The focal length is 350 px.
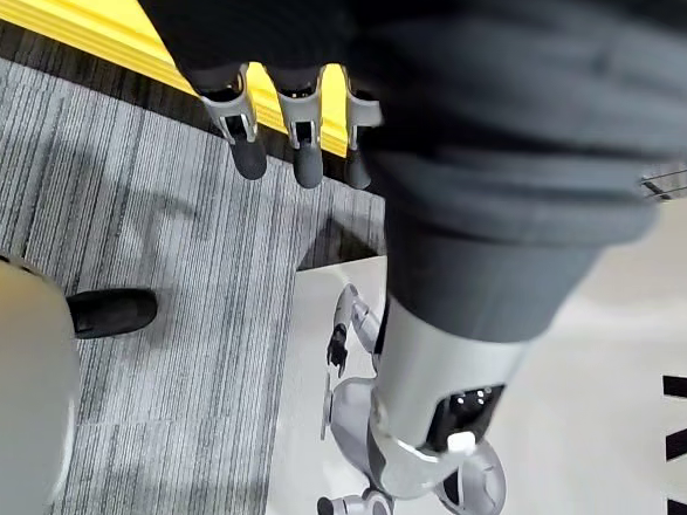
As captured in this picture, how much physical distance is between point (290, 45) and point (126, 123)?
64.3 centimetres

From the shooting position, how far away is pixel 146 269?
1.840 feet

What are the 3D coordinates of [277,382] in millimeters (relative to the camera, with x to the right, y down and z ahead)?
(-112, 216, 613)

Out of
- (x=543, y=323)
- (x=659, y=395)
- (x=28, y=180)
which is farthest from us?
(x=28, y=180)

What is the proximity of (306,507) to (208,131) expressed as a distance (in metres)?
0.65

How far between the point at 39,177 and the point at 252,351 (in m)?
0.39

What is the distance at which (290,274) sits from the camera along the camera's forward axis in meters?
0.67

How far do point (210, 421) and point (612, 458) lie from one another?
1.743 ft

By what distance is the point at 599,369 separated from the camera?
0.751 ft

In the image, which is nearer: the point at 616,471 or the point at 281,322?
the point at 616,471

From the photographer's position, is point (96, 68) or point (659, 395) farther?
point (96, 68)

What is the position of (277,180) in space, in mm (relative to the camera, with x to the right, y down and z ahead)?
(-125, -149, 698)

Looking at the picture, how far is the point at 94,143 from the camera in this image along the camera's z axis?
553mm

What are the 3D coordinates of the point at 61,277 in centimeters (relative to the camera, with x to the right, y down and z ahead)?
(-39.7, 2.9, 51.2)

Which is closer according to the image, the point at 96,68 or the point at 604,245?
the point at 604,245

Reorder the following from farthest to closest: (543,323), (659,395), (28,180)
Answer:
(28,180)
(659,395)
(543,323)

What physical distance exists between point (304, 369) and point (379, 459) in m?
0.58

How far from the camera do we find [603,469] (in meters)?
0.21

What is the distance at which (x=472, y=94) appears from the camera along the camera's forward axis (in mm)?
42

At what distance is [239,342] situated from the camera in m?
0.60

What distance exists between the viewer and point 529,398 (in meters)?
0.26

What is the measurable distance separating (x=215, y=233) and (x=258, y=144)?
49.1 centimetres

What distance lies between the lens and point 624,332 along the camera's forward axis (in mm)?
222
